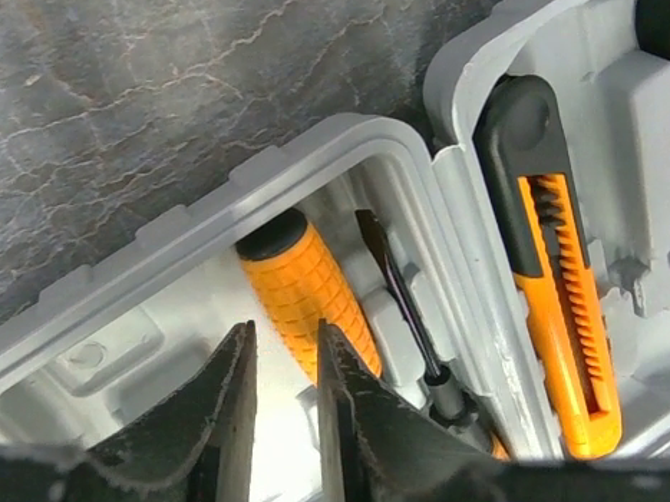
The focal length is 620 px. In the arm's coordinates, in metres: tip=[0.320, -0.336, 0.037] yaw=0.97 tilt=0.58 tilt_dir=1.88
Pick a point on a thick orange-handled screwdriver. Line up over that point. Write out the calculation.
Thick orange-handled screwdriver: pixel (290, 266)
Spot straight below the gripper: (277, 327)
Gap right in the image ≈ 0.003 m
Gap up in the image ≈ 0.018 m
Image right, in the arm's axes = (cos(yaw), sin(yaw)) = (cos(0.97), sin(0.97)) = (0.565, 0.825)
Image up, in the arm's axes = (-sin(yaw), cos(yaw)) = (-0.825, 0.565)
Move = gap right × image right + gap up × image up = 0.003 × (0.565, 0.825) + 0.018 × (-0.825, 0.565) = (-0.013, 0.013) m
Goal = tip + move = (0.320, -0.336) + (-0.013, 0.013) = (0.307, -0.323) m
Length of the move = √((-0.013)² + 0.013²) = 0.018 m
Already lined up (within 0.02 m)? 0.018 < 0.02, so yes
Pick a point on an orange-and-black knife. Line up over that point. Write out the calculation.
Orange-and-black knife: pixel (518, 136)
Spot straight below the gripper: (277, 327)
Gap right in the image ≈ 0.064 m
Gap up in the image ≈ 0.043 m
Image right, in the arm's axes = (cos(yaw), sin(yaw)) = (cos(0.97), sin(0.97)) = (0.565, 0.825)
Image up, in the arm's axes = (-sin(yaw), cos(yaw)) = (-0.825, 0.565)
Move = gap right × image right + gap up × image up = 0.064 × (0.565, 0.825) + 0.043 × (-0.825, 0.565) = (0.001, 0.077) m
Goal = tip + move = (0.320, -0.336) + (0.001, 0.077) = (0.321, -0.259) m
Length of the move = √(0.001² + 0.077²) = 0.077 m
Already lined up (within 0.02 m)? 0.077 ≥ 0.02, so no
